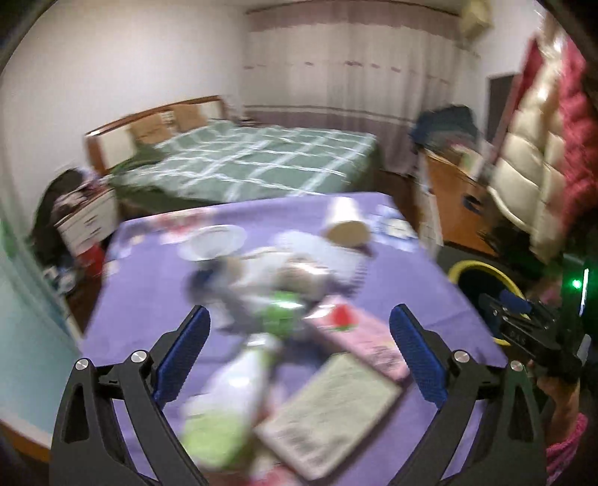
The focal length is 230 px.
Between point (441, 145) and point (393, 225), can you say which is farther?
point (441, 145)

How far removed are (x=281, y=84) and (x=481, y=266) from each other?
336.1 cm

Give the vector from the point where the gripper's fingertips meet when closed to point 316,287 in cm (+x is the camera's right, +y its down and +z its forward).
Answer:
(2.5, 1.6, 15.0)

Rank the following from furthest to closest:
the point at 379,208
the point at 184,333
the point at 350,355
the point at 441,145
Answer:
the point at 441,145 > the point at 379,208 > the point at 350,355 > the point at 184,333

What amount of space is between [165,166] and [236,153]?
529 millimetres

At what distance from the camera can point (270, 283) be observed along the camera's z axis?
0.294 m

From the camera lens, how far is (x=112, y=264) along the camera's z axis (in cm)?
36.5

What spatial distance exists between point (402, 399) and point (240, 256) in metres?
0.297

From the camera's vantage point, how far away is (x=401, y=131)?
7.975 feet

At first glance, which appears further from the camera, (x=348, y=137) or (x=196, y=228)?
(x=348, y=137)

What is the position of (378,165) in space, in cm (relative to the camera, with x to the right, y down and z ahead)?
(80.6, -79.3, 206.8)

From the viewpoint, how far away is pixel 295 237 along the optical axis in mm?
384

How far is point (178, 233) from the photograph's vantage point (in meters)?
0.433

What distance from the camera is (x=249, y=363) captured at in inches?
7.76

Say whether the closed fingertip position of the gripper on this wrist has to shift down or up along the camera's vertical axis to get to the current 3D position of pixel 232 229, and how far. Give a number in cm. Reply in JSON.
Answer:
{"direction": "up", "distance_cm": 6.2}

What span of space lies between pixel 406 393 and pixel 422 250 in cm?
27.4

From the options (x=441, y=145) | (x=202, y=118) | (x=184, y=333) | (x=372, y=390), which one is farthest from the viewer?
(x=202, y=118)

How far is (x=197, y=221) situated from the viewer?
0.448 m

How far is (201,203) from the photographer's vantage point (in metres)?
1.038

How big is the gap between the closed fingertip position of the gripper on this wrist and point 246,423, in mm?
119

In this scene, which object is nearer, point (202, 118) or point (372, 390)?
point (372, 390)

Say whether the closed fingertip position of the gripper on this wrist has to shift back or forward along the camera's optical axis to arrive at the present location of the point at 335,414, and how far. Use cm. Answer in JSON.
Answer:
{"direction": "forward", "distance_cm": 3.4}

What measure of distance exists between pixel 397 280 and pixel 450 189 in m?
1.117

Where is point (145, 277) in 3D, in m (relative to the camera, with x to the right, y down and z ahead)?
(-0.263, 0.055, 0.334)

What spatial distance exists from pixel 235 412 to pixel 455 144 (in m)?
2.419

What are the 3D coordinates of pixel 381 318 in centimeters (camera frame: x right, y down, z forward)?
(11.2, 9.6, 28.1)

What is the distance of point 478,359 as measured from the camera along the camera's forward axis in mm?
209
